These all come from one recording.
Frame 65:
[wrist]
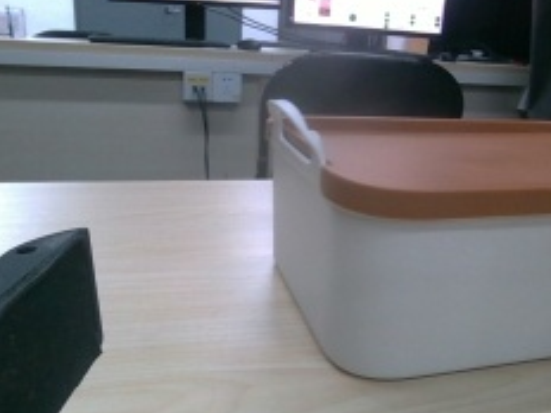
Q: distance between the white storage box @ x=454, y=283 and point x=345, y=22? 1.76 meters
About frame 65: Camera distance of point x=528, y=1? 1.86 meters
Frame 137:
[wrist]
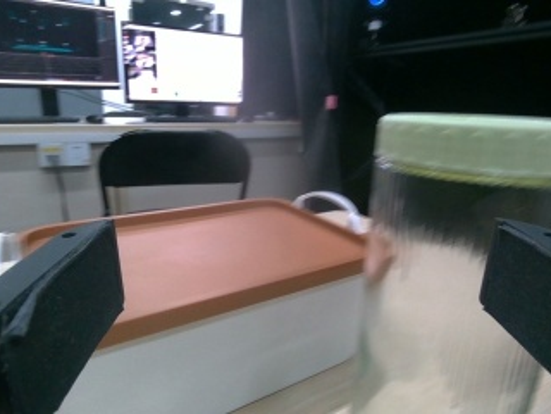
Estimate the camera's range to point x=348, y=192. 1.65 meters
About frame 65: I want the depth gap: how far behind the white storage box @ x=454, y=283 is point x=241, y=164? 1.38 meters
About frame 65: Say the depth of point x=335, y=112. 1.09 meters
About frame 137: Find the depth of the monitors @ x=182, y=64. 1.78 meters
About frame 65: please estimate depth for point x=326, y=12 1.82 meters
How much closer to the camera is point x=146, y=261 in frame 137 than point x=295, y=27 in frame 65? 1.56 meters
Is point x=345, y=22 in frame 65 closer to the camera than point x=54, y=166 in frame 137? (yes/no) no
